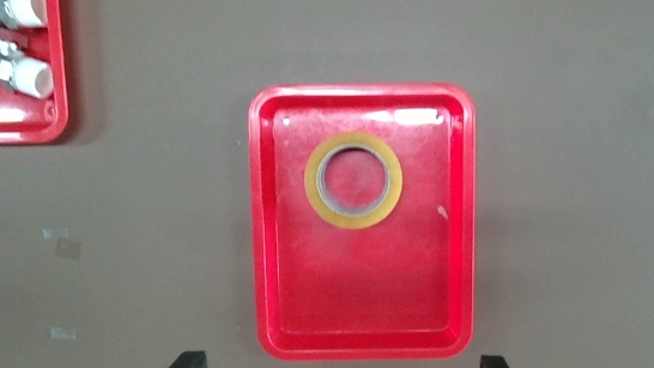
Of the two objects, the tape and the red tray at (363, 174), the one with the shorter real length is the tape.
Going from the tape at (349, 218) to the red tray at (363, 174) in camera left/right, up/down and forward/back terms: 1.5 centimetres to the right, 5.3 centimetres up and 3.9 centimetres forward.
